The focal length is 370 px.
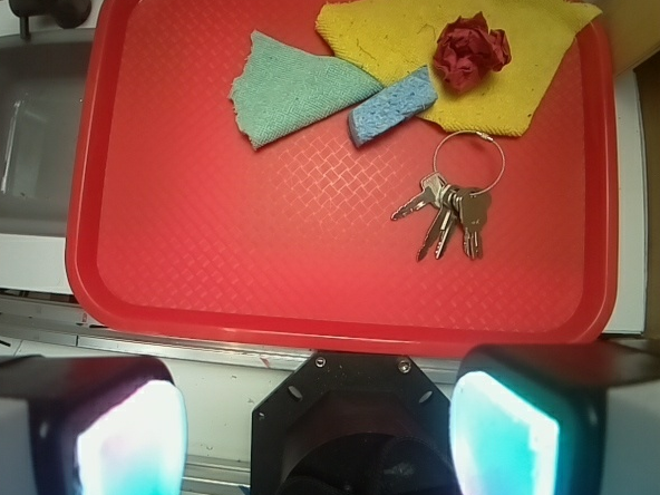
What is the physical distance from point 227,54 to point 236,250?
0.503ft

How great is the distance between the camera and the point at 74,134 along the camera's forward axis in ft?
0.905

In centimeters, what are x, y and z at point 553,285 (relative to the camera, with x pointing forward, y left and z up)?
(27.6, -16.6, -2.9)

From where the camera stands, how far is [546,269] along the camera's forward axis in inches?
10.87

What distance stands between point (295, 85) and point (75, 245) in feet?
0.666

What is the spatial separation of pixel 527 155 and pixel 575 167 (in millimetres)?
40

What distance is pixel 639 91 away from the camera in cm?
29.0

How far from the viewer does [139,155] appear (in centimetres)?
26.9

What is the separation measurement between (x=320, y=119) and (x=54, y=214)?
224 mm

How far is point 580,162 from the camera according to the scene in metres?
0.282

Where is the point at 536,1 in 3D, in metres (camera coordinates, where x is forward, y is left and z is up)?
(0.281, -0.166, 0.195)

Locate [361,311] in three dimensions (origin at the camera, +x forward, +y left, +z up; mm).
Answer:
(268, -23, -46)

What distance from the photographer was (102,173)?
267 millimetres

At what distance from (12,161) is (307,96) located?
0.250m

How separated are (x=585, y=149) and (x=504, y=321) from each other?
0.148 meters

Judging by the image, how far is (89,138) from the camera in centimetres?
26.0

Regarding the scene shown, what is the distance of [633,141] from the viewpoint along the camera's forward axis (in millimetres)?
288

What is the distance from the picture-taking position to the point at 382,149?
0.276 meters
